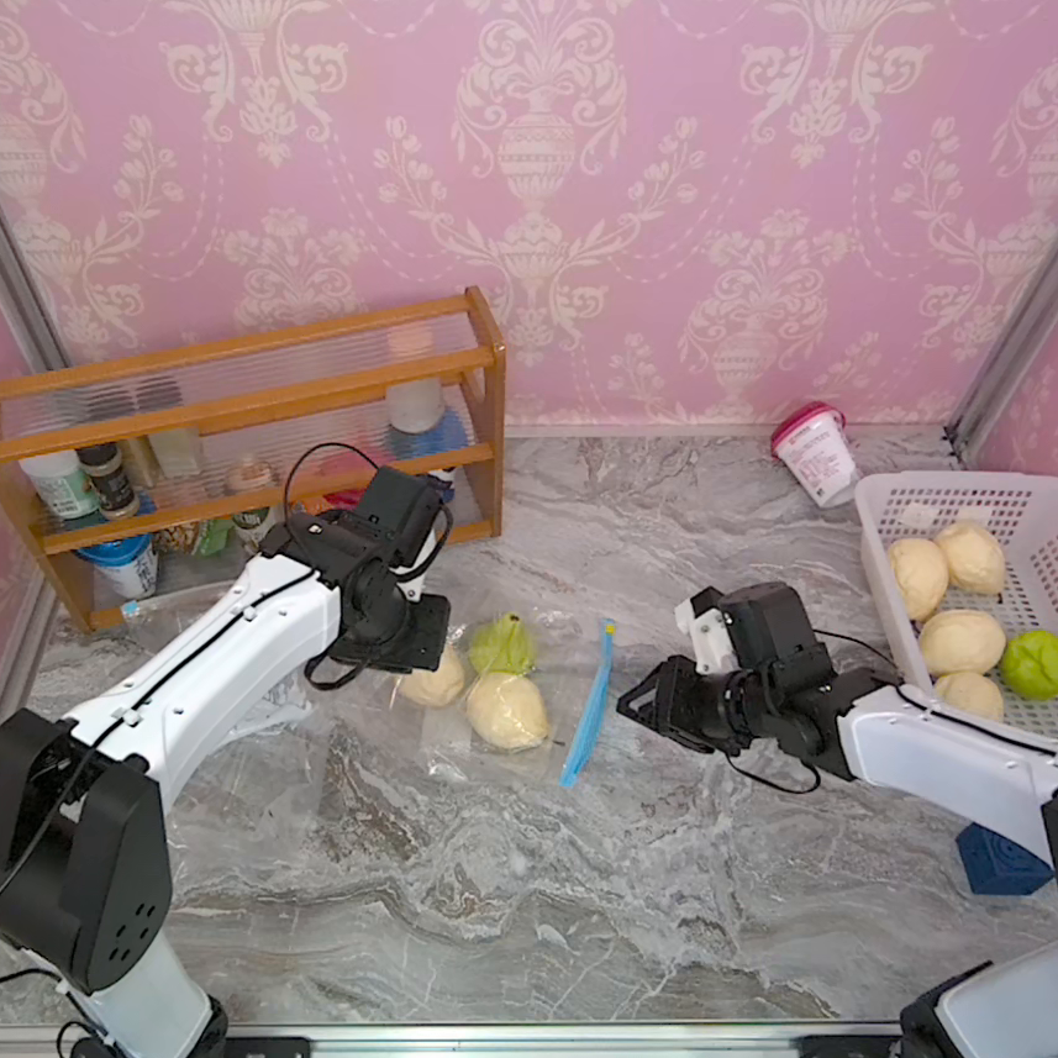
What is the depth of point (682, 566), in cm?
109.3
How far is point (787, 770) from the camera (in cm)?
93.1
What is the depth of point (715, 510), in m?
1.14
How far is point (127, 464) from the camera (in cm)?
91.9
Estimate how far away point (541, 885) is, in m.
0.86
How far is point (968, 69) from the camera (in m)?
0.88
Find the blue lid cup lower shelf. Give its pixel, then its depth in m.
(129, 566), 0.977 m
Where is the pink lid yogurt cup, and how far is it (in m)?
(810, 437), 1.135 m
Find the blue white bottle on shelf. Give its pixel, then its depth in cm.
(421, 425), 102.0 cm
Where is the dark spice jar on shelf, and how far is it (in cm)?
(103, 461), 88.7 cm
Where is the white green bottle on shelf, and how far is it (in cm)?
(59, 482), 90.4 cm
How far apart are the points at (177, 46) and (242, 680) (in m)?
0.66
